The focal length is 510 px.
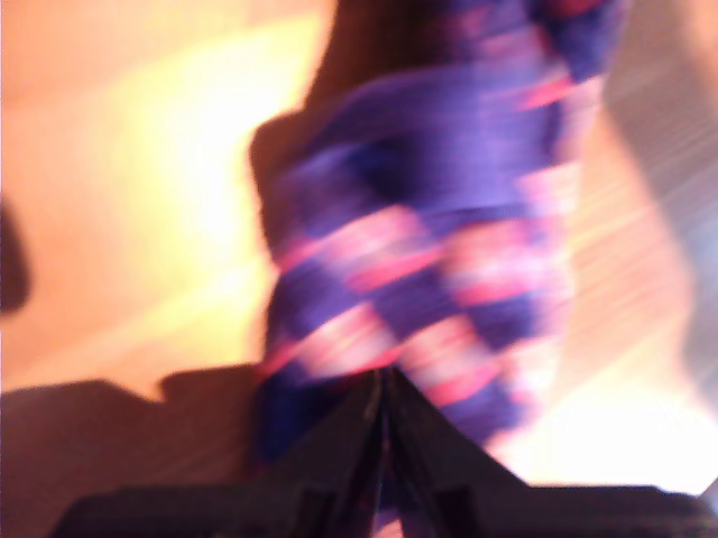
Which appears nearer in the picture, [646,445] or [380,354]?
[380,354]

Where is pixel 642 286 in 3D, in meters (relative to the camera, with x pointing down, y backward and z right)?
(0.003, -0.194, 0.103)

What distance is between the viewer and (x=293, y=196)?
121 mm

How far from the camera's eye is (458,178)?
11.8 cm

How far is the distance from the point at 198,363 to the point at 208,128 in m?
0.055

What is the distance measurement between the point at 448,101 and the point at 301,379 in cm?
7.3

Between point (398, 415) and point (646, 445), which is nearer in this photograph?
point (398, 415)

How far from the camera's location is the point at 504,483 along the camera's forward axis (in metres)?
0.076

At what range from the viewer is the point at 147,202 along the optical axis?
0.113 m

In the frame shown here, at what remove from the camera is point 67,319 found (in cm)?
10.9

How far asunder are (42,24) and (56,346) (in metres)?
0.065

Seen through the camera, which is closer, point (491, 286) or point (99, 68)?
point (99, 68)

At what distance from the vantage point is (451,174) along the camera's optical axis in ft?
0.387

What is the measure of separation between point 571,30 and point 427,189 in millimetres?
59

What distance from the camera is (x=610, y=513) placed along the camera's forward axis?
53 mm

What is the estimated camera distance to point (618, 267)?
0.187 meters

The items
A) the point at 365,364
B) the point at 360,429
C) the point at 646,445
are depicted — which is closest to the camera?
the point at 360,429

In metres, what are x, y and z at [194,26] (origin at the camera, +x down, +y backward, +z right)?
(-0.056, -0.112, -0.039)

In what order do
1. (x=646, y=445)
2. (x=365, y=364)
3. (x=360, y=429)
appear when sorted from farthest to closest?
(x=646, y=445) → (x=365, y=364) → (x=360, y=429)

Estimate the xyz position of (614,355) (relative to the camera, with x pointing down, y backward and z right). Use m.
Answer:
(0.029, -0.192, 0.091)

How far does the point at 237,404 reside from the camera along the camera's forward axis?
0.128 metres

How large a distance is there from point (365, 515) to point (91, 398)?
2.56 inches

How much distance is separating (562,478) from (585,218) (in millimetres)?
95
